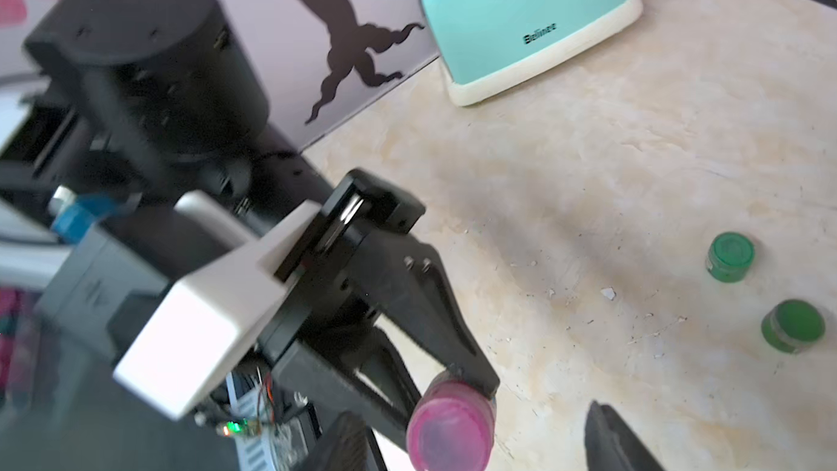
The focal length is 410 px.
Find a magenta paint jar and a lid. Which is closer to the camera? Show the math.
Magenta paint jar: at (453, 420), depth ≈ 15.4 cm
Lid: at (731, 248), depth ≈ 35.8 cm
Comparison: 15.4 < 35.8
Closer to the camera: magenta paint jar
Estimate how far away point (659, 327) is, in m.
0.374
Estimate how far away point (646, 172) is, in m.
0.459
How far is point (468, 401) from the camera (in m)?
0.157
